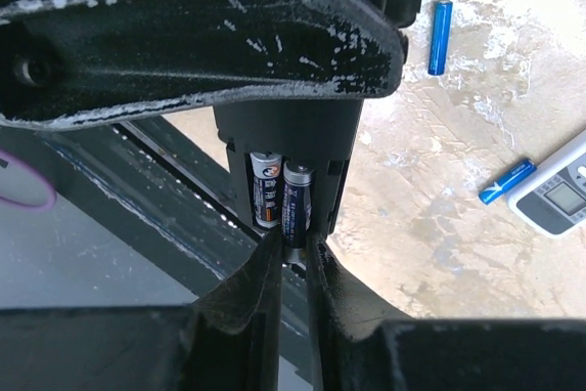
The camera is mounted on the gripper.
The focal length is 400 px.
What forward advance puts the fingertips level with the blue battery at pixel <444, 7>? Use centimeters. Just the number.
14.8

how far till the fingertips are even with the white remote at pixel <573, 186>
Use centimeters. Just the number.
9.2

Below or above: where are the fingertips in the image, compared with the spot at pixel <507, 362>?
Above.

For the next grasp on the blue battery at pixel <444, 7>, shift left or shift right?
right

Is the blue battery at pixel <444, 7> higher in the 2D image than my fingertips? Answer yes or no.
Yes.

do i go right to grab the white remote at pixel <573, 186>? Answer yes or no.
Yes.

